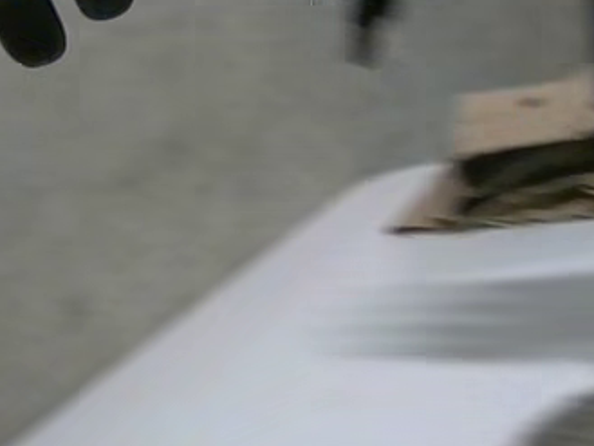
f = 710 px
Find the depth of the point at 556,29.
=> Its depth is about 58.4 inches.
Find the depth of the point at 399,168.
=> Its depth is about 42.7 inches.
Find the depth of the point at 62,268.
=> Its depth is about 28.1 inches.
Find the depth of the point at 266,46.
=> Its depth is about 36.5 inches.
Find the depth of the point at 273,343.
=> Its depth is about 22.6 inches.
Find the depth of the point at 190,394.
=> Its depth is about 21.9 inches.
